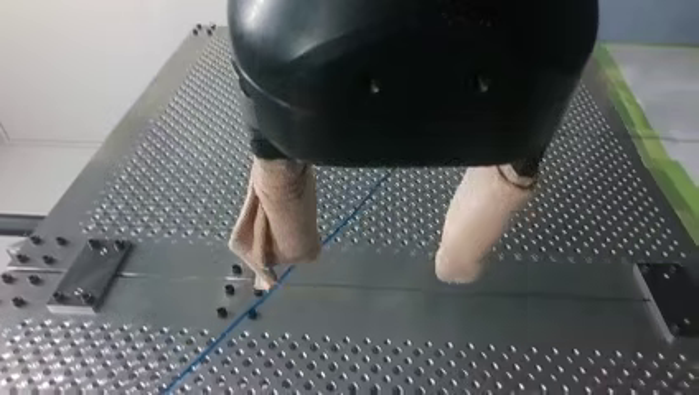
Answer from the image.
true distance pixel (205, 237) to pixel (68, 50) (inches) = 49.7
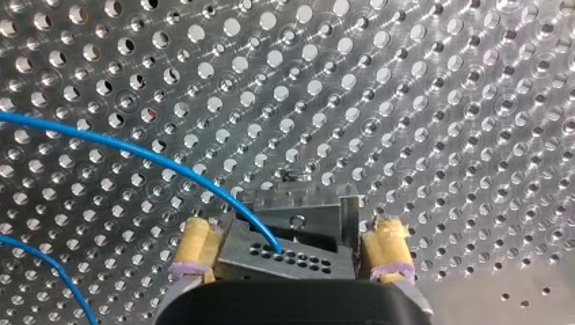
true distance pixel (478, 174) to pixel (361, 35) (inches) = 4.6
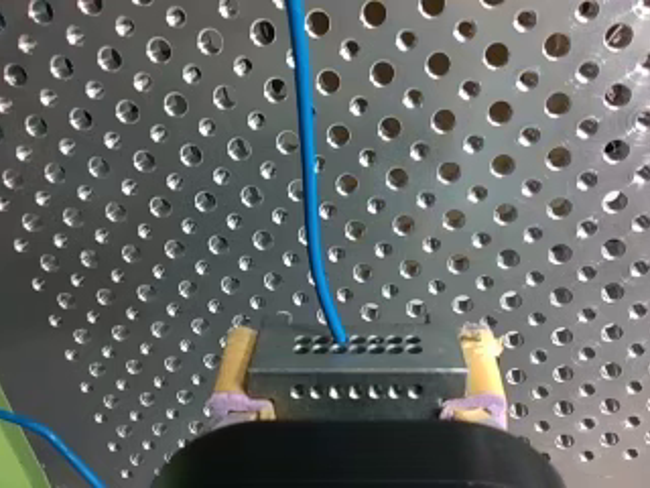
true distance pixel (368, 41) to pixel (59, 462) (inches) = 11.0
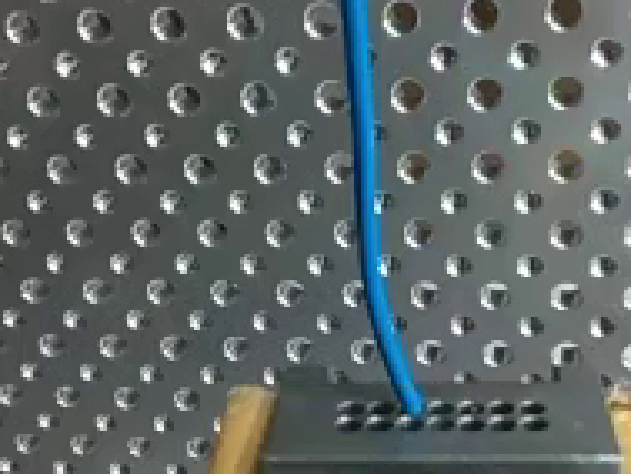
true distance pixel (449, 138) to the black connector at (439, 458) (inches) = 6.7
